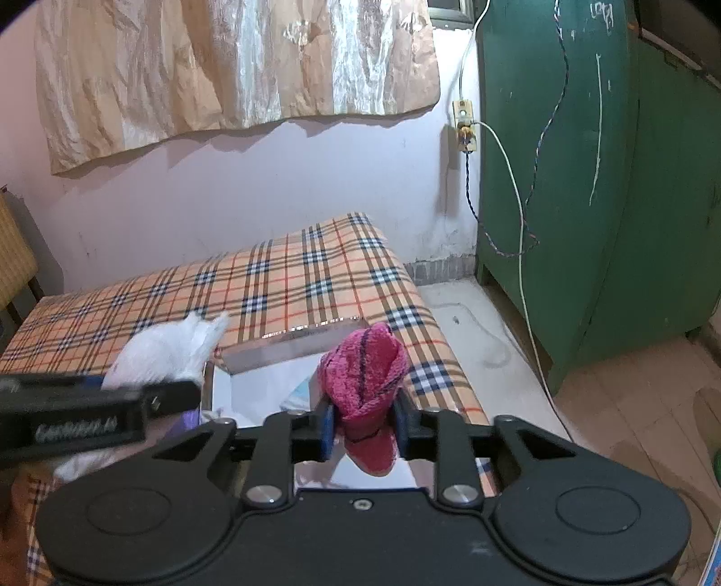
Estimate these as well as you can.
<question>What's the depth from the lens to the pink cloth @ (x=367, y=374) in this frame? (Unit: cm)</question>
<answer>12.0 cm</answer>
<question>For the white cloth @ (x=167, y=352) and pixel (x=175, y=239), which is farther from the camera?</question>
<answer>Pixel (x=175, y=239)</answer>
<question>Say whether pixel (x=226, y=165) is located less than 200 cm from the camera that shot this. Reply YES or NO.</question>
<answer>YES</answer>
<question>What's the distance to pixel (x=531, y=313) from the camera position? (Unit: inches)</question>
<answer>32.8 in</answer>
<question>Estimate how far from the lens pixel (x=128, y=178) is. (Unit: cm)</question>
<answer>81.4 cm</answer>
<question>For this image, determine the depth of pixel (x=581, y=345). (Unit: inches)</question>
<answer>26.2 in</answer>
